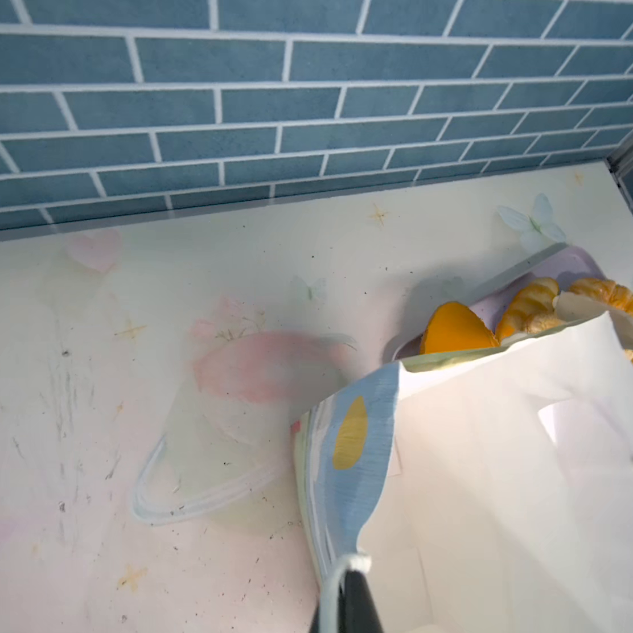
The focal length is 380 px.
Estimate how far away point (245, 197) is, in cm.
47.7
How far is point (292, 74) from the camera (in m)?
0.354
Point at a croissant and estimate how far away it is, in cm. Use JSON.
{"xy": [533, 300], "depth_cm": 49.7}
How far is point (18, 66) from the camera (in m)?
0.285
